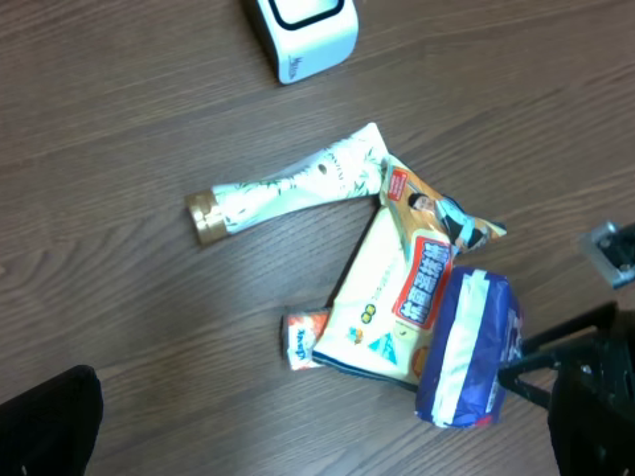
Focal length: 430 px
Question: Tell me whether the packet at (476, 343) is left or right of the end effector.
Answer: right

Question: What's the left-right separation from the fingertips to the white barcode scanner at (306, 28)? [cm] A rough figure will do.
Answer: left 1 cm

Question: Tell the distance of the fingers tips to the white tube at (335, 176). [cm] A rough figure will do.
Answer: 34 cm

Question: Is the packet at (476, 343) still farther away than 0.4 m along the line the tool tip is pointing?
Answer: nope

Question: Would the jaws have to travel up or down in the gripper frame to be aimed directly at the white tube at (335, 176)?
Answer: down

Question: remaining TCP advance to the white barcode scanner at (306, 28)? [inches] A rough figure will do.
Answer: 15 in

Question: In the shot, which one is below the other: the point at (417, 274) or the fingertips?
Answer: the fingertips

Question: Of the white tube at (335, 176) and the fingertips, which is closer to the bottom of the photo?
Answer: the fingertips

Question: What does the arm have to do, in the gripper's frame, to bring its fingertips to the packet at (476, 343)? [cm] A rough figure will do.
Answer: right 13 cm / down 16 cm / forward 20 cm

